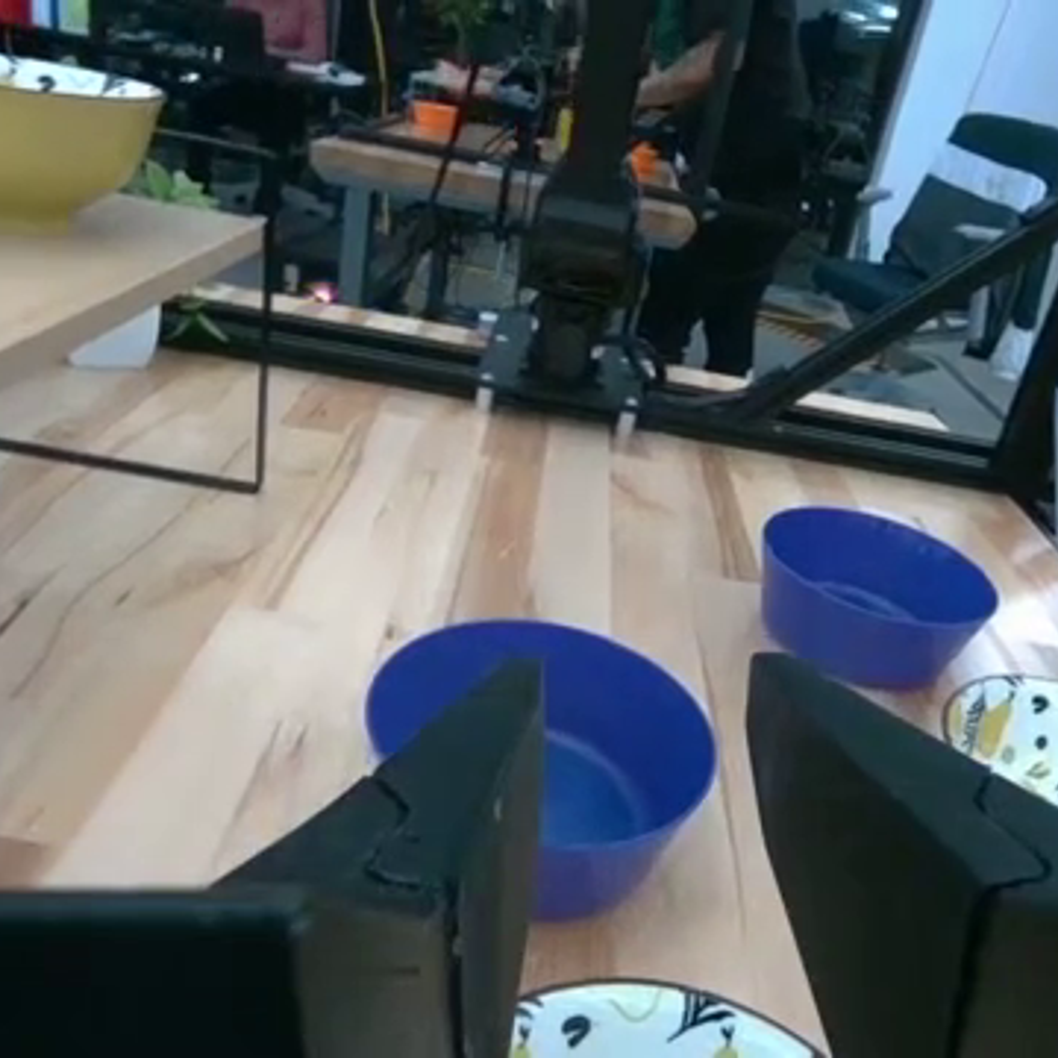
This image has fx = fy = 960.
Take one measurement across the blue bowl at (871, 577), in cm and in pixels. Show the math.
Physical size ~ 10.3 cm
Edge pixels: (764, 565), (970, 634)
Size in pixels = sqrt((970 - 764)**2 + (634 - 565)**2) = 217 px
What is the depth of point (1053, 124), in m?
3.495
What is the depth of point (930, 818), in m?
0.067
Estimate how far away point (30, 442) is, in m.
0.557
